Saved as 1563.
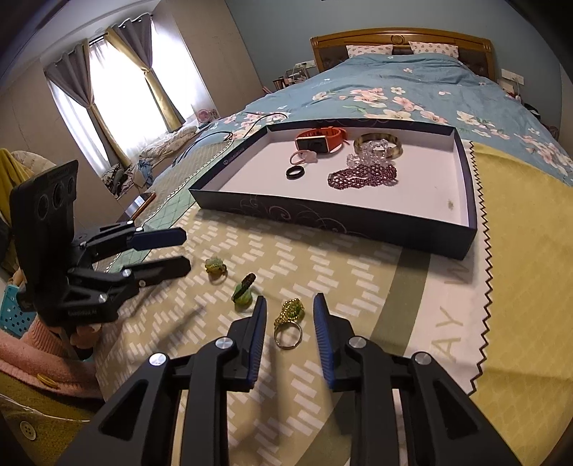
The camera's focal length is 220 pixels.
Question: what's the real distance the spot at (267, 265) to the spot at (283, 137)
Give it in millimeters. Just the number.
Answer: 255

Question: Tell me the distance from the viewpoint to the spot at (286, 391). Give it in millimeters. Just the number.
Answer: 109

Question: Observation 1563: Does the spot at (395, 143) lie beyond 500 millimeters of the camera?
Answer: Nope.

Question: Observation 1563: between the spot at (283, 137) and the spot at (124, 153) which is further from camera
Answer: spot at (124, 153)

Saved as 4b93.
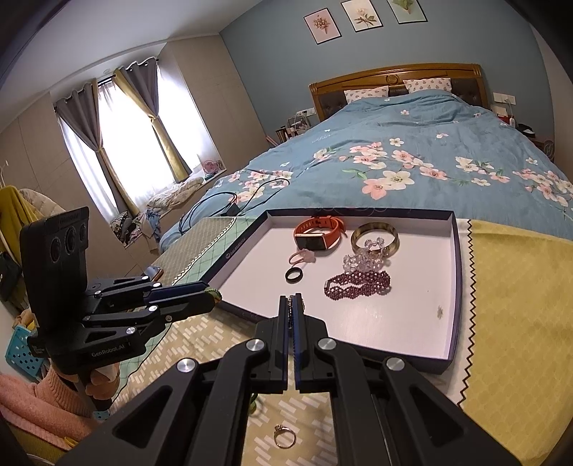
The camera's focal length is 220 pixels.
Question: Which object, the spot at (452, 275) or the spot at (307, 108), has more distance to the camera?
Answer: spot at (307, 108)

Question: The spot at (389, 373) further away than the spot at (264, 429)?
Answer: Nope.

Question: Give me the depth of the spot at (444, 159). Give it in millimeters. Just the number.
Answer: 571

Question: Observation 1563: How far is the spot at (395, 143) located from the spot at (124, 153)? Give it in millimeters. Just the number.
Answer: 2561

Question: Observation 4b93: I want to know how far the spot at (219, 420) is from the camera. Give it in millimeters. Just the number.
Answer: 44

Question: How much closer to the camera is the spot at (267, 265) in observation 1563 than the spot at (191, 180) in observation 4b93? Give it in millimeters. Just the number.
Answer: 2016

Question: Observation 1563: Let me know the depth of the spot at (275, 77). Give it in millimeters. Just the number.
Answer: 2198

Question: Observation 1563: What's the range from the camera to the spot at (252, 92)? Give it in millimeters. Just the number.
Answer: 2334

